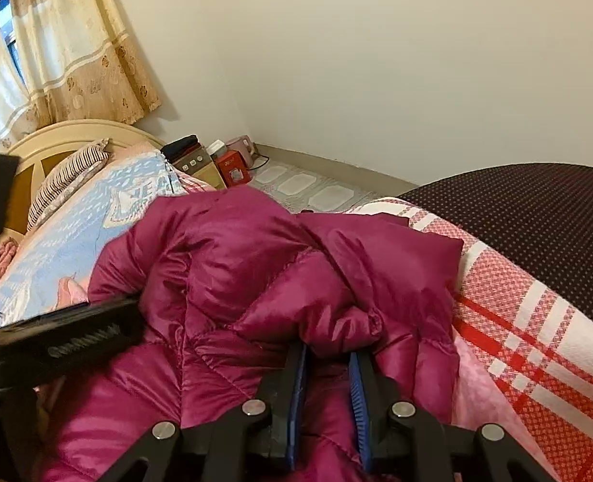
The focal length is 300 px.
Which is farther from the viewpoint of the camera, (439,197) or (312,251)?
(439,197)

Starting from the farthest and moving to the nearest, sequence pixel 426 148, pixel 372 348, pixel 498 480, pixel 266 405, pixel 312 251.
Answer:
pixel 426 148 → pixel 312 251 → pixel 372 348 → pixel 266 405 → pixel 498 480

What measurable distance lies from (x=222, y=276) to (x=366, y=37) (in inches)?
39.92

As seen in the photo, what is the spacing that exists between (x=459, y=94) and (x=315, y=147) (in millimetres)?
857

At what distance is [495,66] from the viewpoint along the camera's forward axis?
53.9cm

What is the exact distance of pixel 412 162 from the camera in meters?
1.016

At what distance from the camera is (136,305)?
0.482 ft

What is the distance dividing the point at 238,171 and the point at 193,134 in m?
0.430

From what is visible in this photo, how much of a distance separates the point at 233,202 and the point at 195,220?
0.021m

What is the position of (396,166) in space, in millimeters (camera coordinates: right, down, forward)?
(387, -305, 1105)

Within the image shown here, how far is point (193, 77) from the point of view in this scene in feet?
5.239

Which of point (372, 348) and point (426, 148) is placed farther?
point (426, 148)

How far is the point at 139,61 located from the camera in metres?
1.333

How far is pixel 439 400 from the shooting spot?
88 mm

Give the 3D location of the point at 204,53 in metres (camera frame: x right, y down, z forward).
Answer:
(-0.611, -1.211, 1.552)

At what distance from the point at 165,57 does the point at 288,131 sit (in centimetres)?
96.3

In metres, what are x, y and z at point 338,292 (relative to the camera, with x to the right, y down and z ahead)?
(0.016, 0.019, 0.110)

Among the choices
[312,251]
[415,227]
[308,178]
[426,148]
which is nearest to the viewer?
[312,251]

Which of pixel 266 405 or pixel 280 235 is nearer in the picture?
pixel 266 405

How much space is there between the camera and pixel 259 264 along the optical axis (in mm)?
118

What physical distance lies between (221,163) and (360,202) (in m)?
0.866

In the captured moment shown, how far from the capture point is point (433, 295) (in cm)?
10.9

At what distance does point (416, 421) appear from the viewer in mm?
63
